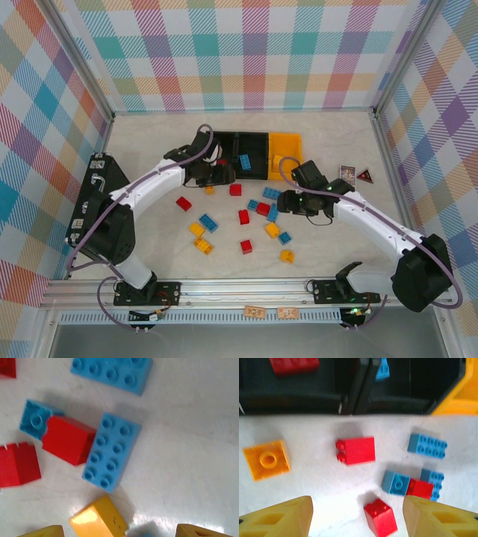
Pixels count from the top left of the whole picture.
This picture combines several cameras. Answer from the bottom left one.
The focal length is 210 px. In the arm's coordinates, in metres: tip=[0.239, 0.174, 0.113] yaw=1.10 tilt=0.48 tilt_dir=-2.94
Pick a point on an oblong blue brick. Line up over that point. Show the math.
Oblong blue brick: at (111, 452)
Spot straight below the gripper: (153, 486)
Offset right in the picture ≈ -0.032 m
Offset up in the picture ≈ 0.032 m
Picture right, in the arm's axes = (cos(yaw), sin(yaw)) = (cos(1.10), sin(1.10)) = (0.454, 0.891)
Picture up, in the arm's axes = (-sin(yaw), cos(yaw)) = (-0.891, 0.454)
Move = offset right × picture right + offset up × picture up = -0.032 × (0.454, 0.891) + 0.032 × (-0.891, 0.454) = (-0.043, -0.014) m
Target = tip + move = (0.239, 0.174) + (-0.043, -0.014) = (0.196, 0.160) m
Distance to move = √((-0.043)² + (-0.014)²) = 0.045 m
Lined up before the move (within 0.02 m)? 0.045 ≥ 0.02, so no
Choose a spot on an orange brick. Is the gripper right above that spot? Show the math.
Orange brick: at (98, 525)
Spot straight below the gripper: (153, 486)
Offset right in the picture ≈ -0.042 m
Offset up in the picture ≈ -0.030 m
Picture right, in the arm's axes = (cos(yaw), sin(yaw)) = (cos(1.10), sin(1.10)) = (0.454, 0.891)
Picture up, in the arm's axes = (-sin(yaw), cos(yaw)) = (-0.891, 0.454)
Move = offset right × picture right + offset up × picture up = -0.042 × (0.454, 0.891) + (-0.030) × (-0.891, 0.454) = (0.008, -0.051) m
Target = tip + move = (0.239, 0.174) + (0.008, -0.051) = (0.247, 0.123) m
Distance to move = √(0.008² + (-0.051)²) = 0.052 m
Lined up (within 0.02 m)? 0.052 ≥ 0.02, so no
